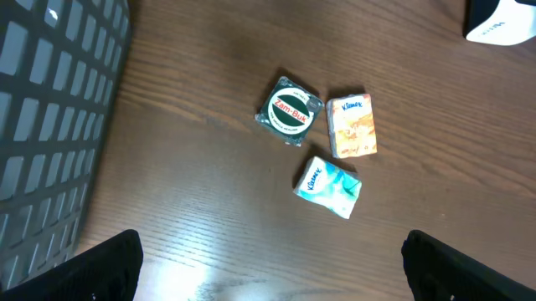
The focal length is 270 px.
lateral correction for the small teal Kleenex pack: right
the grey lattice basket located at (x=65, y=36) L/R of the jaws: left
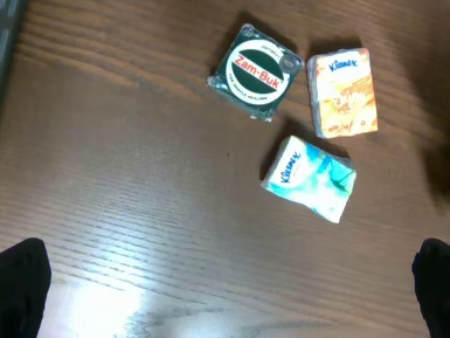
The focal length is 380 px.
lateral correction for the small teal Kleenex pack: right
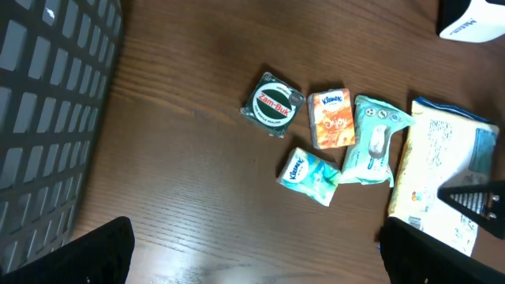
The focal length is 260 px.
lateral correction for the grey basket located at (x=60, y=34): left
